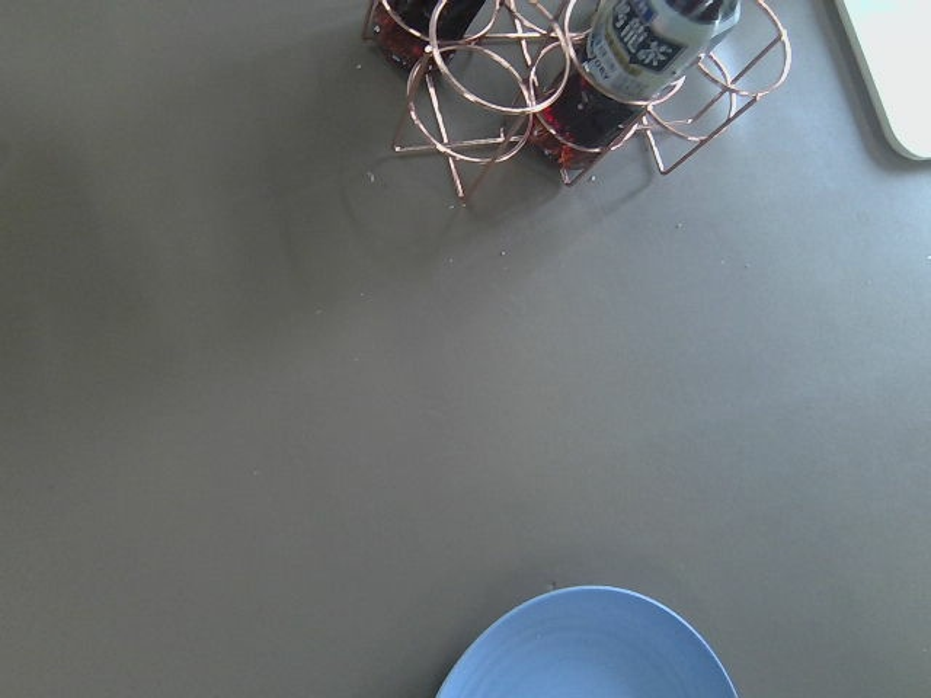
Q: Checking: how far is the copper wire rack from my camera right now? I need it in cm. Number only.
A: 53.8
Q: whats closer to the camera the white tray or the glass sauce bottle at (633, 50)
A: glass sauce bottle
